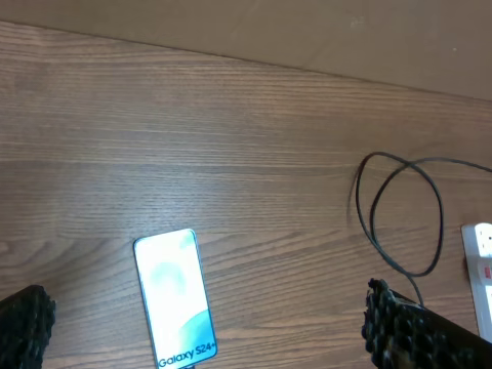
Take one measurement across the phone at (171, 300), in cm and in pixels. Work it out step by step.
Real size ≈ 7.3 cm
Edge pixels: (144, 306), (205, 294)
Apparent size = √((205 - 144)² + (306 - 294)²) = 62 px
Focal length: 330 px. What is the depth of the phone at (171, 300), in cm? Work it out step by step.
Depth = focal length · real size / apparent size = 330 · 7.3 / 62 = 38.9 cm
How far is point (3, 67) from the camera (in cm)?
37.9
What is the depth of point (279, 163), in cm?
49.2
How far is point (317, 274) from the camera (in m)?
0.486
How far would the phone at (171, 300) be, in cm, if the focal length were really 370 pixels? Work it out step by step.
Depth = focal length · real size / apparent size = 370 · 7.3 / 62 = 43.6 cm
